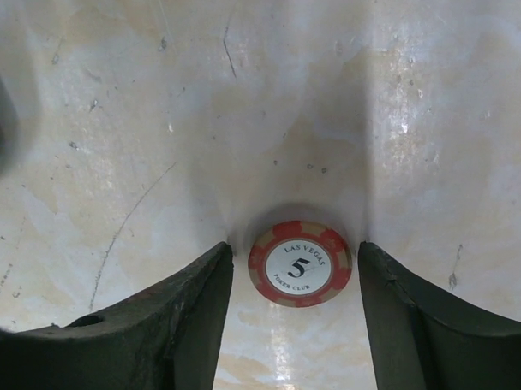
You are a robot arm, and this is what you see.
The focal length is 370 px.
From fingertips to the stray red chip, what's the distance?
Roughly 6 mm.
